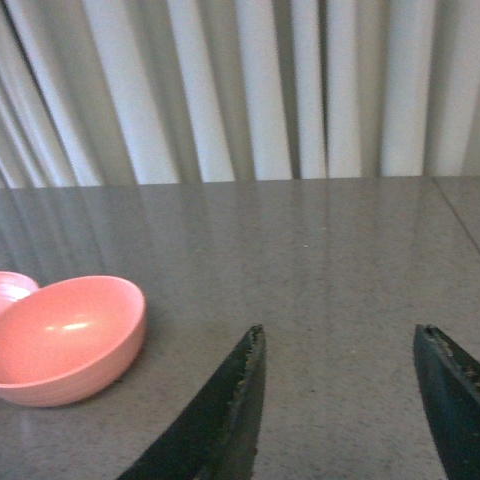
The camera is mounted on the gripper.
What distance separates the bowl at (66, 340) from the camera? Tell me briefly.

About 36.3 centimeters.

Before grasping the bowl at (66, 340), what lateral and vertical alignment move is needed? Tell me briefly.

That's 21.8 centimeters to the left and 18.8 centimeters down.

